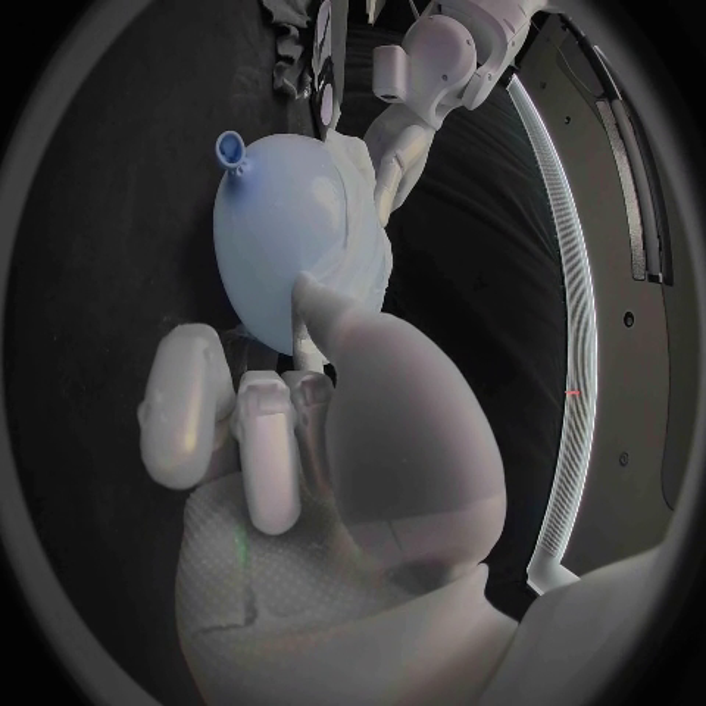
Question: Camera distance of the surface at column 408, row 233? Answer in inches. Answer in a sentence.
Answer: The camera sees the surface at column 408, row 233 at a depth of 31.4 in.

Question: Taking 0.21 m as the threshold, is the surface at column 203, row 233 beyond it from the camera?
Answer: No.

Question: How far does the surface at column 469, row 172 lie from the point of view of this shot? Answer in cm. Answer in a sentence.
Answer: From the lens, the surface at column 469, row 172 is about 84.8 cm away.

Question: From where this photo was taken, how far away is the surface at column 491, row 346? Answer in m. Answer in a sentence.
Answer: The camera sees the surface at column 491, row 346 at a depth of 0.819 m.

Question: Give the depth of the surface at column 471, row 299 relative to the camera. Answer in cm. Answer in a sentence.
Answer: The z-distance from the camera to the surface at column 471, row 299 is 81.9 cm.

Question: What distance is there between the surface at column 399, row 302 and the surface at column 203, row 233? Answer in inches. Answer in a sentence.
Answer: The 3D distance between the surface at column 399, row 302 and the surface at column 203, row 233 comes to 28.7 in.

